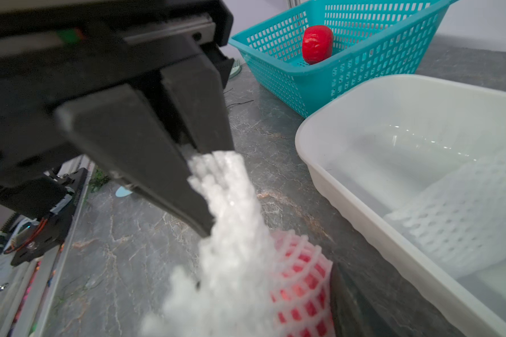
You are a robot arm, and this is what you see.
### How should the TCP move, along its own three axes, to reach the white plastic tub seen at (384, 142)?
right: 134 mm; up: 4 mm; forward: 163 mm

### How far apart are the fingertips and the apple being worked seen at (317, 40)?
430 mm

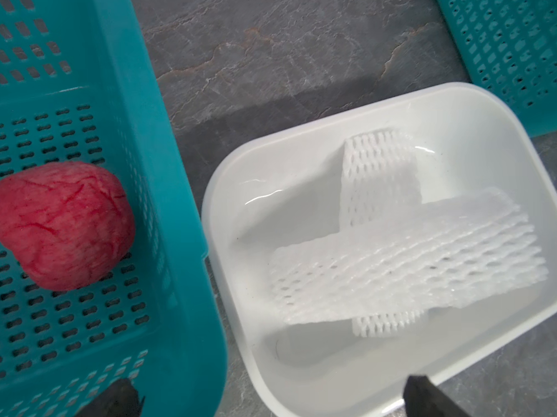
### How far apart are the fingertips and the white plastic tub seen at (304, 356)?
128 mm

